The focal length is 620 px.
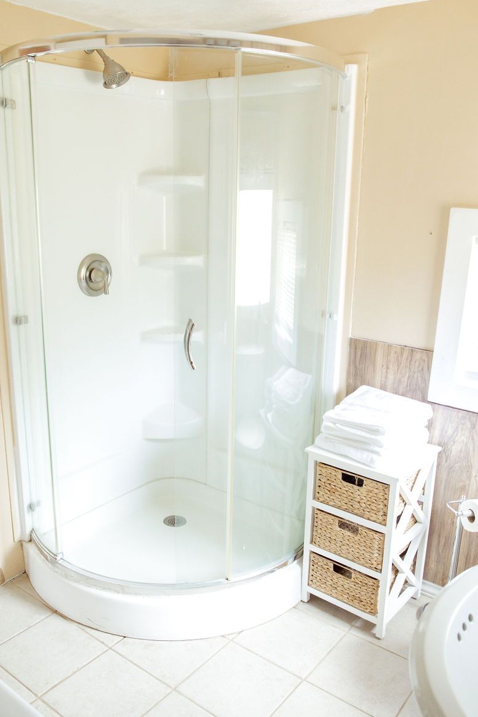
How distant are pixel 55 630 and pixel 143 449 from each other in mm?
881

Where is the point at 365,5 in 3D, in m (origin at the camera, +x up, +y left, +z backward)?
(1.26, -0.45, -2.25)

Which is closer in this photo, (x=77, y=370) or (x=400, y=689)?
(x=400, y=689)

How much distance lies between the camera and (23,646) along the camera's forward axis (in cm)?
220

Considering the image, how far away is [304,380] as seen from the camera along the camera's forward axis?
2516mm

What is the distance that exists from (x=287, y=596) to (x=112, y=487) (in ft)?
3.06

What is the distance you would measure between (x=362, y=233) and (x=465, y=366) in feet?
2.13

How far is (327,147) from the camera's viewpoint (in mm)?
2340

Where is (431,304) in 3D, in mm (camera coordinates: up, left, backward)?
(202, -722, -2364)

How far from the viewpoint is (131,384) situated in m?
2.86

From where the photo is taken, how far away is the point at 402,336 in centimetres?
246

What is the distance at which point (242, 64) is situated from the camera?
1959 millimetres

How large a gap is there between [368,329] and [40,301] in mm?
1298

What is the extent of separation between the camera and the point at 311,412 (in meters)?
2.60

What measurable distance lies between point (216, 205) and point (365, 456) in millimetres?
1046

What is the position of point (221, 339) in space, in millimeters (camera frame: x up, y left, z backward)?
(72, 67, -2303)

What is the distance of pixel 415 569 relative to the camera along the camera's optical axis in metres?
2.53

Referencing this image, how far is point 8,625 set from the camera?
2.30 metres

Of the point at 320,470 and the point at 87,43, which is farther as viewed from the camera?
the point at 320,470

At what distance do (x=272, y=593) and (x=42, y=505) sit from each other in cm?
100
